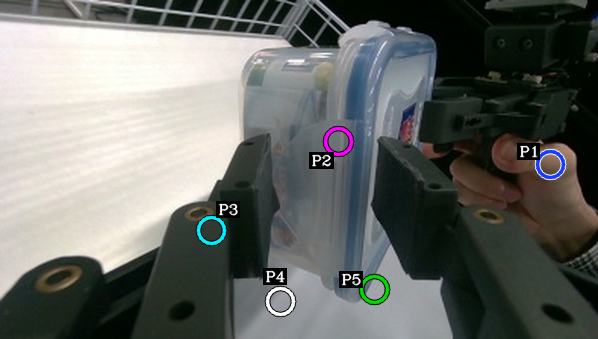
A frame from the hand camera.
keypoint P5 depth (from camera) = 48 centimetres
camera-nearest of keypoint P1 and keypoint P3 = keypoint P3
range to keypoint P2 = 11 centimetres
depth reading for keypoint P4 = 38 centimetres
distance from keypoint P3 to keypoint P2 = 6 centimetres
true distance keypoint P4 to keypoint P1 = 29 centimetres
